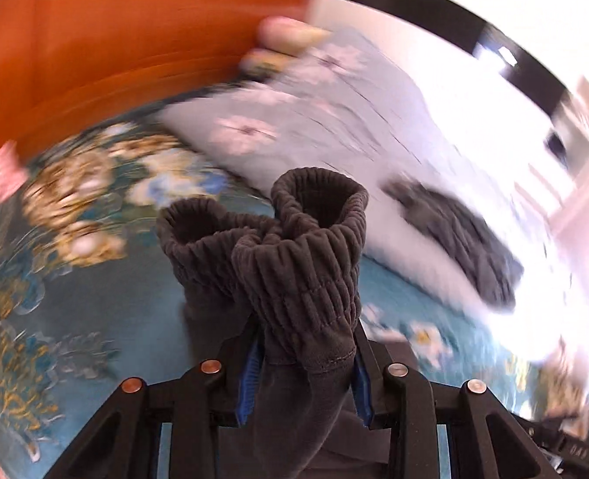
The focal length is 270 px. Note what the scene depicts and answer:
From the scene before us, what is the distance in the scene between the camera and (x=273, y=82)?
2.163ft

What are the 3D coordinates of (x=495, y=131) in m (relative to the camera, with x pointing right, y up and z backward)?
(1.160, 0.633, -1.144)

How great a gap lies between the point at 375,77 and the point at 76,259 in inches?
35.84

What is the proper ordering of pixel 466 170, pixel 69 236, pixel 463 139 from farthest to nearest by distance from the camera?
pixel 463 139 → pixel 466 170 → pixel 69 236

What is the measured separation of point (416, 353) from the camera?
35.6 cm

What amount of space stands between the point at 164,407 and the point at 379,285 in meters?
0.409

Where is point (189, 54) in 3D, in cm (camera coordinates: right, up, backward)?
(-32.5, 57.0, -64.3)

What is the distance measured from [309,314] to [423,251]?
43.0cm

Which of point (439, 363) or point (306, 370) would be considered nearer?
point (306, 370)

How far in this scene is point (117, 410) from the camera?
5.3 cm

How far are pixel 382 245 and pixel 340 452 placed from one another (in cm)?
33.8

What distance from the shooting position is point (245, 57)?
2.734 feet

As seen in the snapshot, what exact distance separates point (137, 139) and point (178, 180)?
18.5cm

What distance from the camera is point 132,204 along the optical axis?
1.264 ft

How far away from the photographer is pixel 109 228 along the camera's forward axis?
0.342m

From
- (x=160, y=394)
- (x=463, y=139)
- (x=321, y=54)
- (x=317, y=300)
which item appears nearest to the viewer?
(x=160, y=394)

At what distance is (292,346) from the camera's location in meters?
0.100

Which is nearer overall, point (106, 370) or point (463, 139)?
point (106, 370)

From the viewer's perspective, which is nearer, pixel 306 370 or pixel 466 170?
pixel 306 370

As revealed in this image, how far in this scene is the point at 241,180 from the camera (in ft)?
1.642

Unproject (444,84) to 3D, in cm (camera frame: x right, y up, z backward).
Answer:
(80.0, 84.3, -111.0)

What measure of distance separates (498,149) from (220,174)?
1.586m

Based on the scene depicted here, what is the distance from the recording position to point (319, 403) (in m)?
0.098
